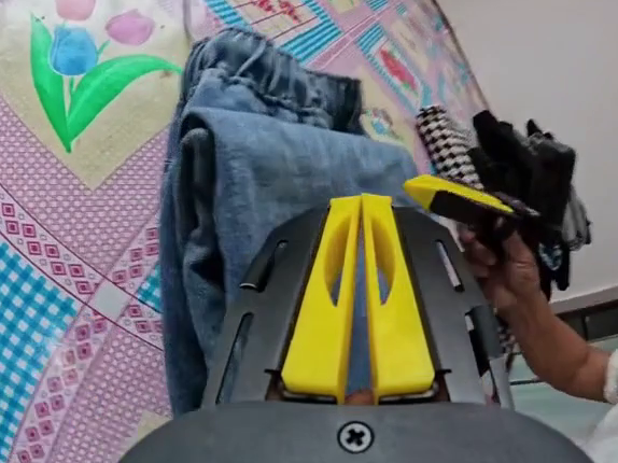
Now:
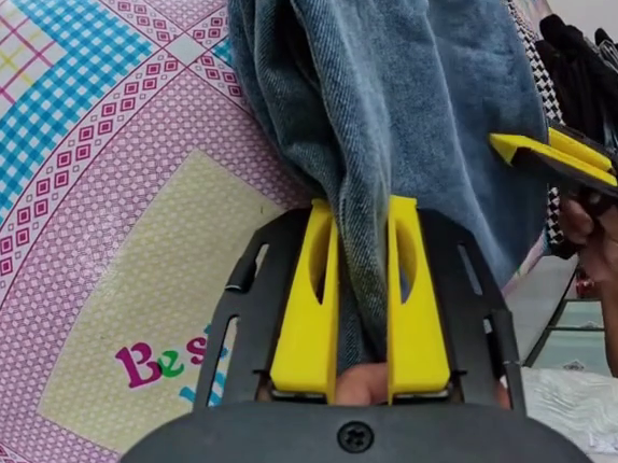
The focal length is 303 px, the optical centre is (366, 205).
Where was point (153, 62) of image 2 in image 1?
[81, 324]
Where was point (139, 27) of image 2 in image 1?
[55, 277]
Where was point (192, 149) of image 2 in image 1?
[141, 411]
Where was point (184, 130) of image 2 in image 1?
[130, 395]
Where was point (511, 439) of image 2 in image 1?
on the gripper
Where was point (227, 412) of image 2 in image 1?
on the gripper
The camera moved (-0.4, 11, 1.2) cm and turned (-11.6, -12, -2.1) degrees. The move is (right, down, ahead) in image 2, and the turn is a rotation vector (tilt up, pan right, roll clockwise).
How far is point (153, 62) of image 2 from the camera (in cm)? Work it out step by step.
Match in image 1: (81, 324)
Lens distortion: too large to triangulate
Depth by eye ≈ 13.4 cm
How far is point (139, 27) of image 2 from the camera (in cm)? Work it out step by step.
Match in image 1: (55, 277)
Lens distortion: too large to triangulate
Depth by eye ≈ 12.8 cm
